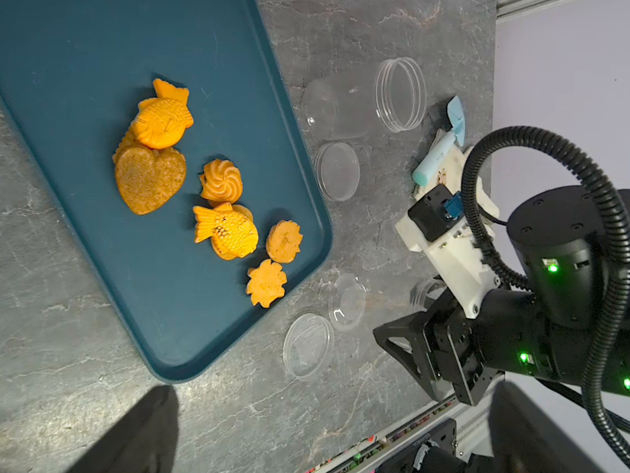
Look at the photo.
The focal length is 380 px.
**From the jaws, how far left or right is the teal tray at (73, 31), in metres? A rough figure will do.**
Left: 0.18 m.

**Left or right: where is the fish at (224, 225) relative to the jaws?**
Left.

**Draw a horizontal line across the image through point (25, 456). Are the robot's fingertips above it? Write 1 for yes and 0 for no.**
1.

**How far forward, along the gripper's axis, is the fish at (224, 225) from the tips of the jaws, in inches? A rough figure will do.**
Around 8 in.

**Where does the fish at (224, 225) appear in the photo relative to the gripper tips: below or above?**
Above.

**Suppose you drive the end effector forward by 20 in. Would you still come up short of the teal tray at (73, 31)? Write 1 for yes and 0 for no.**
0

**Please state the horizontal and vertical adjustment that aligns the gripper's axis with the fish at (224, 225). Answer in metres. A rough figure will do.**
Left: 0.08 m, down: 0.08 m.

